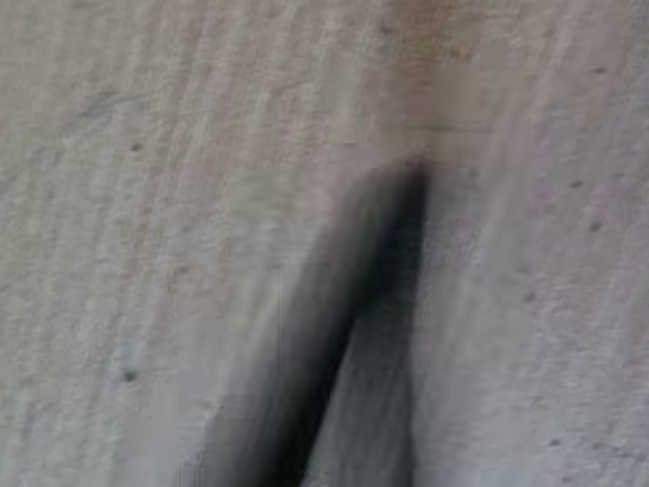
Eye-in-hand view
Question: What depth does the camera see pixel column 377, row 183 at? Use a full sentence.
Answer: From where the picture was taken, pixel column 377, row 183 is about 5.0 in away.

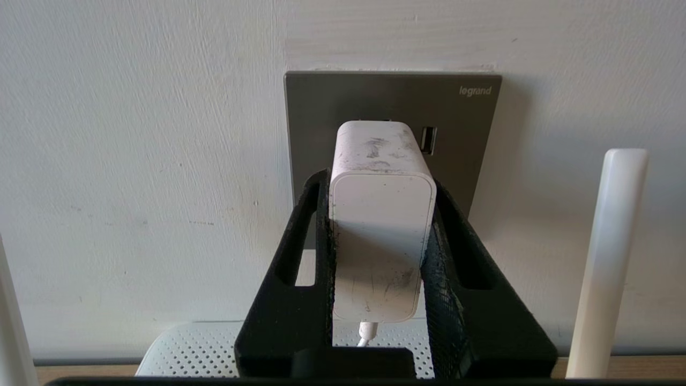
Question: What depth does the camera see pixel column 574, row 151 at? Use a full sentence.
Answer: From where the picture was taken, pixel column 574, row 151 is about 7.1 in away.

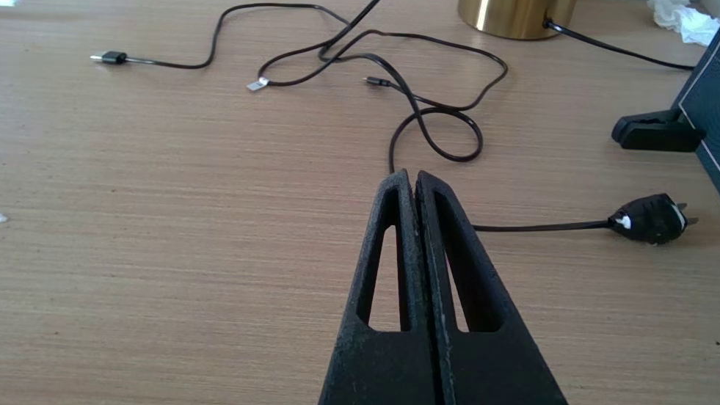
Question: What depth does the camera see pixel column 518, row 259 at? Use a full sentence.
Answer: From where the picture was taken, pixel column 518, row 259 is about 11.8 in away.

